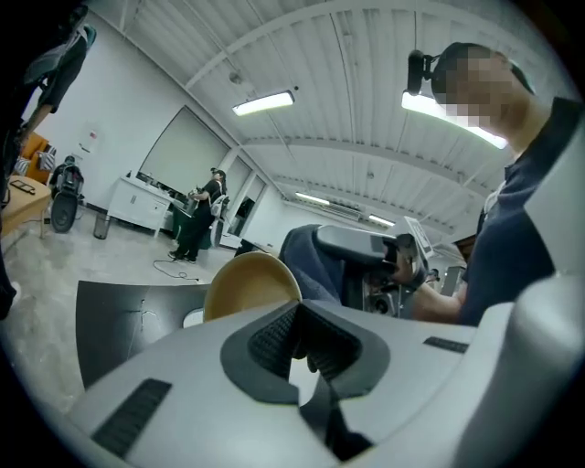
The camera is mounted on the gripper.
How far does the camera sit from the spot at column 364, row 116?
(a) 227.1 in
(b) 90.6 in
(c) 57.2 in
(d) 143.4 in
c
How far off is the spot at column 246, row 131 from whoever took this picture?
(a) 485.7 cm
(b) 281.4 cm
b
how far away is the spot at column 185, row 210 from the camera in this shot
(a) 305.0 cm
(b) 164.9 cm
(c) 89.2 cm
a
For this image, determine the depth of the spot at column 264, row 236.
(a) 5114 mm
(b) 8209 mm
a
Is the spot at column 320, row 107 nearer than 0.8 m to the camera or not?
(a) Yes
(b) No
b
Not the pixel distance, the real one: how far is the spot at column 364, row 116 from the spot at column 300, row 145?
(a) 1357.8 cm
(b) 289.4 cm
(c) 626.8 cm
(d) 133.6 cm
d
